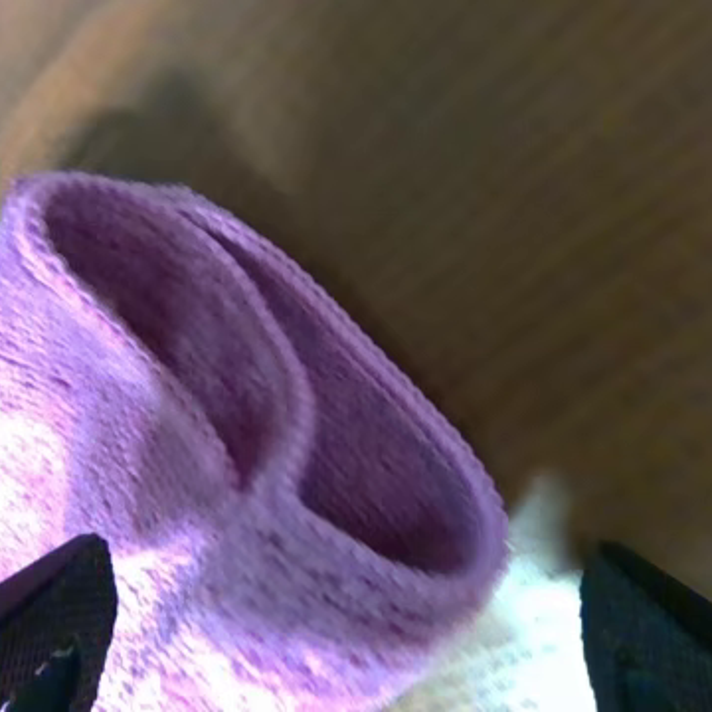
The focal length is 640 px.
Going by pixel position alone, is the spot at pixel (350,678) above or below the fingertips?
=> below
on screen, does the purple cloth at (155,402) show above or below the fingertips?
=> above
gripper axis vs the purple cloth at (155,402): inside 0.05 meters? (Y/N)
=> Y
